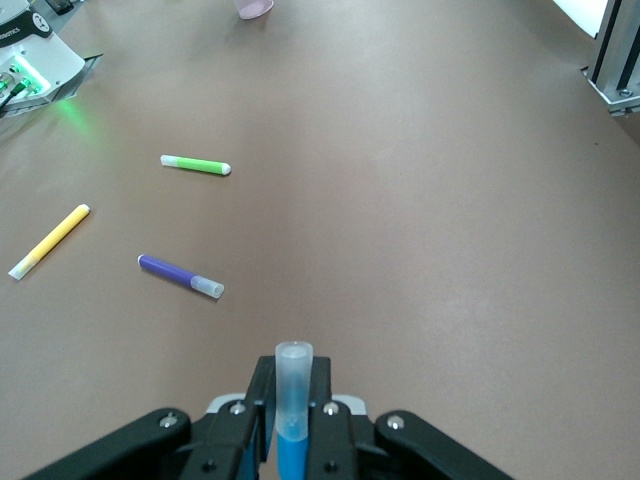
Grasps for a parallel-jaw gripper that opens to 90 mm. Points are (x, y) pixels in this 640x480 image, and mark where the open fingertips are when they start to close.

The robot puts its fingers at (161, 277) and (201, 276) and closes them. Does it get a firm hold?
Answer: No

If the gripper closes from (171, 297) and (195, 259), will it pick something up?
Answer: Yes

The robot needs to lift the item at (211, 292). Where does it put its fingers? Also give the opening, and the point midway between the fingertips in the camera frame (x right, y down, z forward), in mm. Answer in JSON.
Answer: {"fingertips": [[169, 289], [189, 263]], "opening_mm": 36, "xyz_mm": [-160, 39, 432]}

